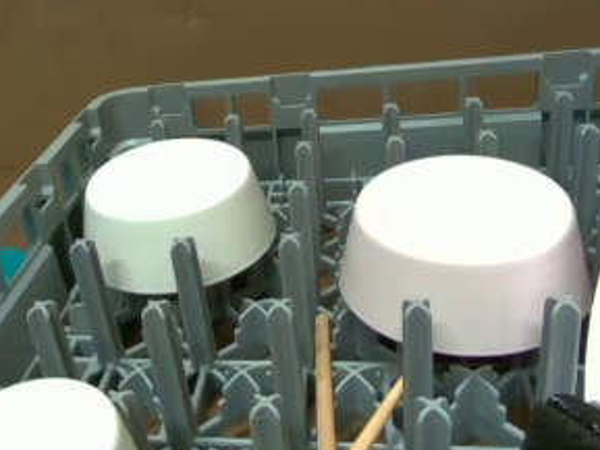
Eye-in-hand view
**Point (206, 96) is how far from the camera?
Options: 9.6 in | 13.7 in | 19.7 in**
19.7 in

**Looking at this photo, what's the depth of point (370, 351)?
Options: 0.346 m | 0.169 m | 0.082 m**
0.346 m

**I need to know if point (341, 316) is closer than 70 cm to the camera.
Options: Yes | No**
Yes

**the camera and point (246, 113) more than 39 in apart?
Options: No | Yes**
No

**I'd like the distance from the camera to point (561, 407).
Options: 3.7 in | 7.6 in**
3.7 in

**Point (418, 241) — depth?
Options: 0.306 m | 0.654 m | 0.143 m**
0.306 m

